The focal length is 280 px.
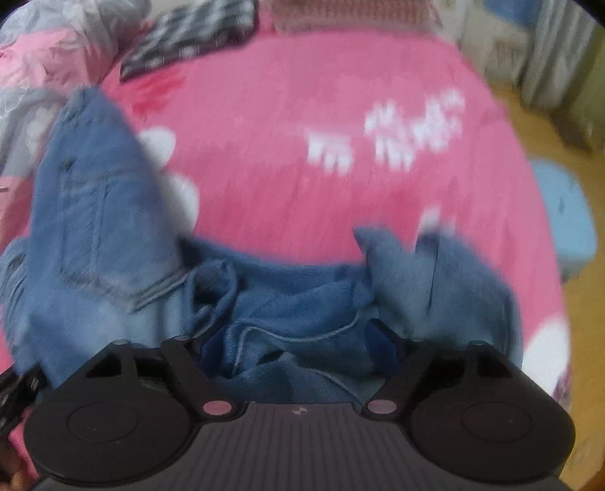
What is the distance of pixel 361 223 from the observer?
191 millimetres

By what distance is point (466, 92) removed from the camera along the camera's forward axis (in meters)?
0.233

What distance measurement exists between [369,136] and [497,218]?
0.411ft

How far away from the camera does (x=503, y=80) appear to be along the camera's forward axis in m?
0.890

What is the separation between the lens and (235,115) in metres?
0.253

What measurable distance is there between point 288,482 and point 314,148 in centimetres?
22.4

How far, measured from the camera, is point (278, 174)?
216 millimetres

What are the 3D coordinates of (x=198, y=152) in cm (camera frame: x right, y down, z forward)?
(-9.5, -10.0, 24.0)

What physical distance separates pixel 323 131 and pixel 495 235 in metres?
0.165

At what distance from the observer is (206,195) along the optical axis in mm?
220

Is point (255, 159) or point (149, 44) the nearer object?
point (255, 159)

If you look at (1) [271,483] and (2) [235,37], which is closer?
(1) [271,483]

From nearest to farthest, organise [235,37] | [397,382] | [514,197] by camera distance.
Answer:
[397,382]
[514,197]
[235,37]

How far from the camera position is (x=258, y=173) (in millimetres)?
219

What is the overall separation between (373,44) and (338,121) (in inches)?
6.86

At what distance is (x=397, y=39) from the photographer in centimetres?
28.1

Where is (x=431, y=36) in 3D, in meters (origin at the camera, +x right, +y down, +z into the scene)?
(0.194, -0.328, 0.285)

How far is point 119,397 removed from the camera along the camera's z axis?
55mm

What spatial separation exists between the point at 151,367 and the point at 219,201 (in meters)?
0.160

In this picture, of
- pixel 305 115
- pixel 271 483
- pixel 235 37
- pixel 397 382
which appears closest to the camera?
pixel 271 483

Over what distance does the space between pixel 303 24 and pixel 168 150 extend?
27.5 cm

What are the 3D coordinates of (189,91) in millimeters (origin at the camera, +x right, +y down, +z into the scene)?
(-137, -208, 287)
